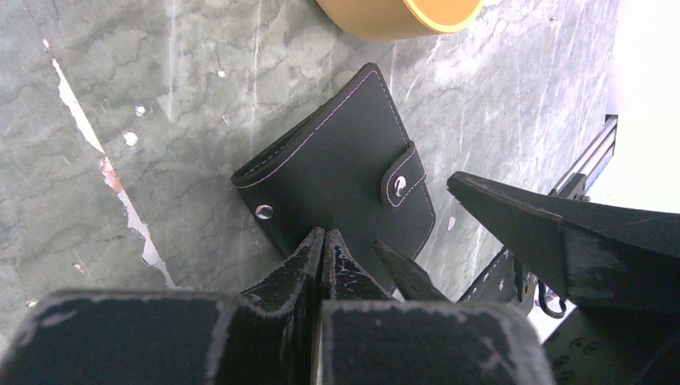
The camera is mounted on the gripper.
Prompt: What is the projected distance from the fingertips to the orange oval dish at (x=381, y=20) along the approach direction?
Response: about 4.4 cm

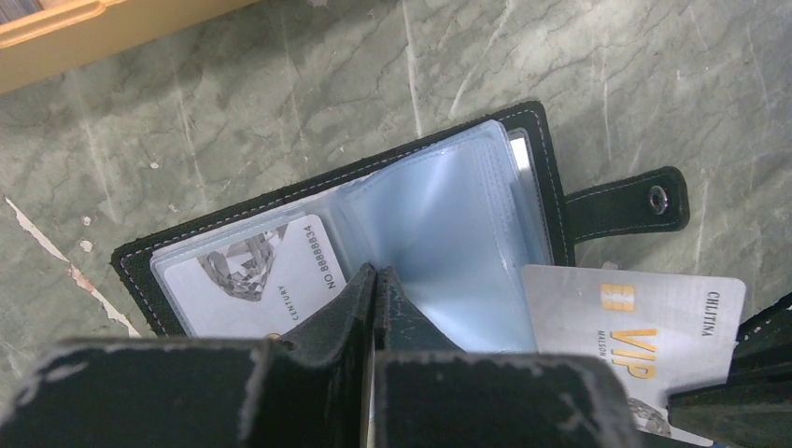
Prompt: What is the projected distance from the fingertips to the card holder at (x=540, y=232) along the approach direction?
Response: about 2.0 cm

